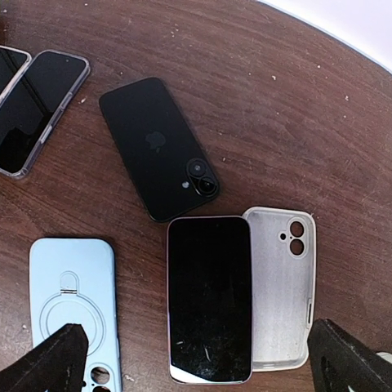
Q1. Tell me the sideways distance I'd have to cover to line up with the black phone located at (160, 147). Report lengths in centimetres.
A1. 3.2cm to the left

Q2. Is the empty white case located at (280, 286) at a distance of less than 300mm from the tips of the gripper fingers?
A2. yes

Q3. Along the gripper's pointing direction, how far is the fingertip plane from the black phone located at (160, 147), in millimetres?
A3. approx. 189mm

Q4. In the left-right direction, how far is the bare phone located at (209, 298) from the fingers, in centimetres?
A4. 1.2cm to the right

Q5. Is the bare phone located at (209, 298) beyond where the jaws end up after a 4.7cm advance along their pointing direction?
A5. yes

